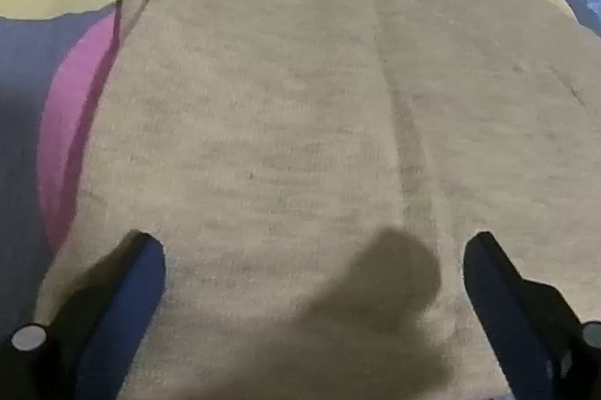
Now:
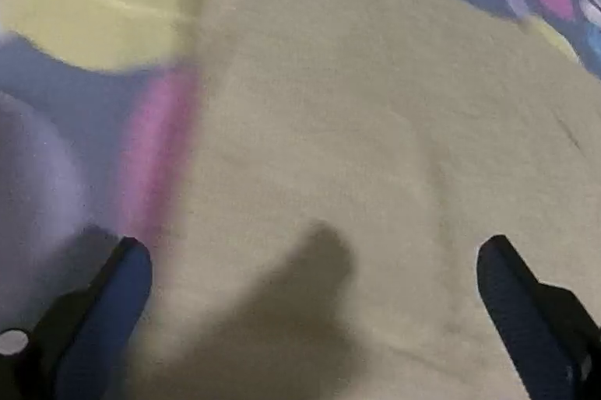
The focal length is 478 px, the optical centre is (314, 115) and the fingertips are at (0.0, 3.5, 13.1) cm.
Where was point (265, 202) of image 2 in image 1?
[208, 157]
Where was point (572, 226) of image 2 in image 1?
[574, 188]
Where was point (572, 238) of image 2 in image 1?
[574, 200]
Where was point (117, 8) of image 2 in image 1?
out of view
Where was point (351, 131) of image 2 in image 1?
[311, 77]
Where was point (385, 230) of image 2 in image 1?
[350, 185]
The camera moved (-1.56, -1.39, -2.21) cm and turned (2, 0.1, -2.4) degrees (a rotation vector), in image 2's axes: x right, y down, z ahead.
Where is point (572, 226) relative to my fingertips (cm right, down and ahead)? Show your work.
In image 1: (574, 188)
Lens distortion: too large to triangulate
Estimated depth ≈ 23.4 cm
Right of the camera ≈ 14.4 cm
Down from the camera ≈ 6.2 cm
Offset = (right, down, depth) - fingertips = (14.4, 6.2, 23.4) - (0.0, 3.5, 13.1) = (14.4, 2.7, 10.3) cm
Between the fingers? no
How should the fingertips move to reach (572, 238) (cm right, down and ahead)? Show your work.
In image 1: (574, 200)
Lens distortion: too large to triangulate
Estimated depth ≈ 22.7 cm
Right of the camera ≈ 14.1 cm
Down from the camera ≈ 6.7 cm
Offset = (right, down, depth) - fingertips = (14.1, 6.7, 22.7) - (0.0, 3.5, 13.1) = (14.1, 3.2, 9.6) cm
Between the fingers? no
